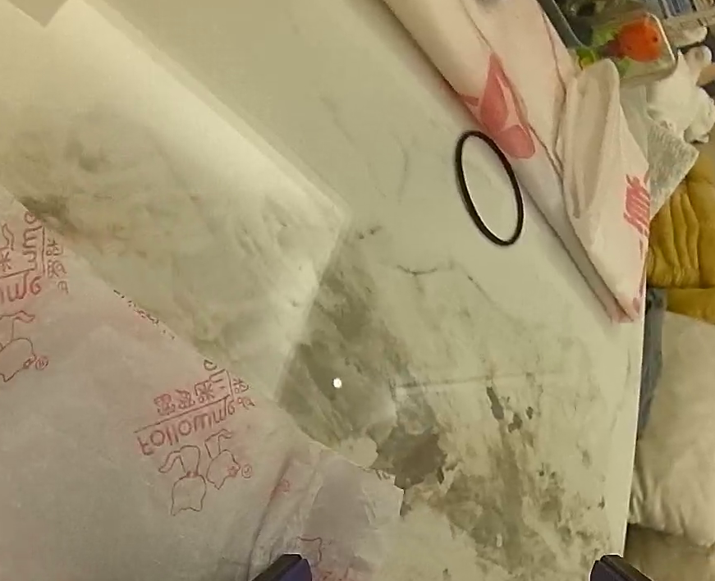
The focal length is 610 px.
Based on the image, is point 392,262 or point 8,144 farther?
point 392,262

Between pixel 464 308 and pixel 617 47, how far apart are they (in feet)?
1.004

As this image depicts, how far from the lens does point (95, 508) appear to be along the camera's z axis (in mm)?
112

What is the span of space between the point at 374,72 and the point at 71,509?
0.598 feet

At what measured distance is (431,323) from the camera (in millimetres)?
223

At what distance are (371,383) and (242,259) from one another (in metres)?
0.059

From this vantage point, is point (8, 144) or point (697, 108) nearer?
point (8, 144)

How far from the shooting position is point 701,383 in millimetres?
1123

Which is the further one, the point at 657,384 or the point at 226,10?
the point at 657,384

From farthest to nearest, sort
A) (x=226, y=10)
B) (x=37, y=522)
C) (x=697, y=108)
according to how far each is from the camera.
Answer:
(x=697, y=108) > (x=226, y=10) > (x=37, y=522)

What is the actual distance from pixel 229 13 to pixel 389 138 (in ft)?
0.252

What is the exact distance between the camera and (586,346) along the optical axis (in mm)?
324

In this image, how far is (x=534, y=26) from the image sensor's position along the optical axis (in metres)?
0.328

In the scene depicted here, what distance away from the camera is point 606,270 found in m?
0.324

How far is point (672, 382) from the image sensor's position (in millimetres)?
1128

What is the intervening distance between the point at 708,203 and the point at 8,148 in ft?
5.063

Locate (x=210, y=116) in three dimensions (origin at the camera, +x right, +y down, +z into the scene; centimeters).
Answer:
(-4.2, -5.0, 16.7)

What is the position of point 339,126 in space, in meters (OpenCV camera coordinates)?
(-0.007, -0.056, 0.206)

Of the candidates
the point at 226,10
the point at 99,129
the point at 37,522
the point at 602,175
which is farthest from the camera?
the point at 602,175

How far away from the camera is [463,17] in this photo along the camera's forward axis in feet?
0.811

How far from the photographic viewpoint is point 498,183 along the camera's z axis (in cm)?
28.1

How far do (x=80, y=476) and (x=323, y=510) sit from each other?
65mm

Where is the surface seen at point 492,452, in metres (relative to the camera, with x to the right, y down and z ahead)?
(0.054, 0.064, 0.236)
